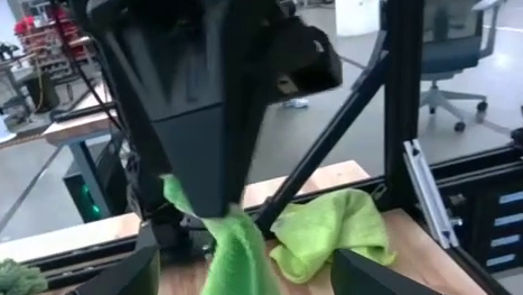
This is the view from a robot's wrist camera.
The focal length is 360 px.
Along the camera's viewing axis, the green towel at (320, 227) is 484 millimetres out.
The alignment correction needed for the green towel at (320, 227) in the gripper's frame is 123 millimetres right and 140 millimetres down.
